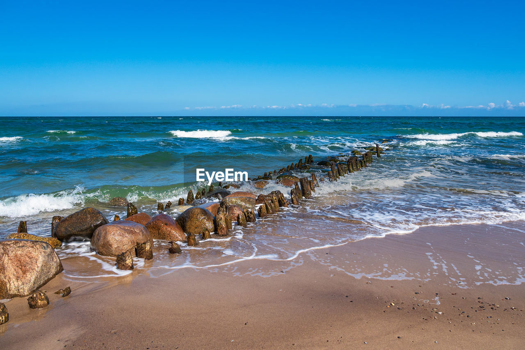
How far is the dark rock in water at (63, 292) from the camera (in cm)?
402.0
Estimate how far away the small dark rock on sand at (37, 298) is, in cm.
370.1
